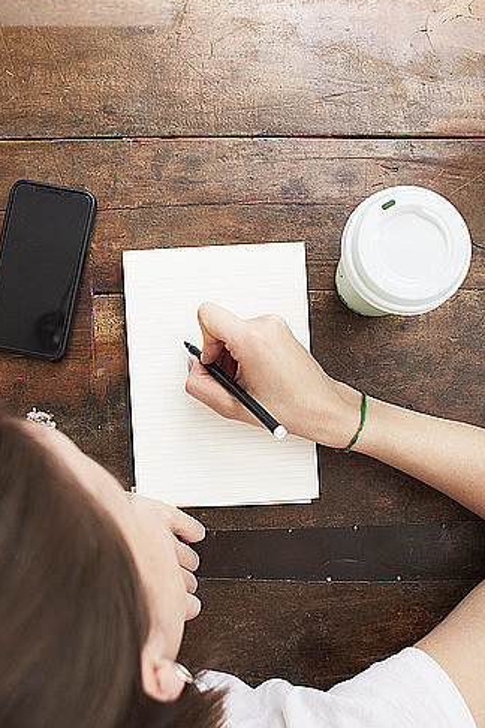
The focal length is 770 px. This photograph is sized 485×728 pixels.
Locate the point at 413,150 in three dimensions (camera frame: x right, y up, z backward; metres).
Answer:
(0.20, 0.25, -0.92)

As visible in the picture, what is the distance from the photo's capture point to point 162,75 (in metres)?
0.91

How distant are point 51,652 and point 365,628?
507 millimetres

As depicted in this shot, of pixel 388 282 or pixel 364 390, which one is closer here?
pixel 388 282

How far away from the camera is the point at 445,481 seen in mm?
870

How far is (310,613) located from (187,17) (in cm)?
72

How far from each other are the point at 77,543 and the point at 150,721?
0.58 ft

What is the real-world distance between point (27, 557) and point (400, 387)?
0.54 metres

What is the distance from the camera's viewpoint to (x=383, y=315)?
91cm

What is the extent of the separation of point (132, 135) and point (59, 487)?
0.52 m

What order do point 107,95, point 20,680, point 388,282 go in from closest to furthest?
point 20,680, point 388,282, point 107,95

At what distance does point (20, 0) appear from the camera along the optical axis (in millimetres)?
909

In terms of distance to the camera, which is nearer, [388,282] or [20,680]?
[20,680]

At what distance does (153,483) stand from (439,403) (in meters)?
0.35

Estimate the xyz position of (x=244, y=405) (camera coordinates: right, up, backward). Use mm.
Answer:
(2, -45, -838)

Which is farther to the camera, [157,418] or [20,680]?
[157,418]

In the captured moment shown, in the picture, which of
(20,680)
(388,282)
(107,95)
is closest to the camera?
(20,680)

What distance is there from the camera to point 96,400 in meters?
0.90

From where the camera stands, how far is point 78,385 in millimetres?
905

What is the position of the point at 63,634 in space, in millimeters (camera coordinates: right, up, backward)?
(-116, -175, -500)

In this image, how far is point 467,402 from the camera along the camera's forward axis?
92 cm

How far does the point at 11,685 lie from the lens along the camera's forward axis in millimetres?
479

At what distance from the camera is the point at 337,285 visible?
2.97 ft
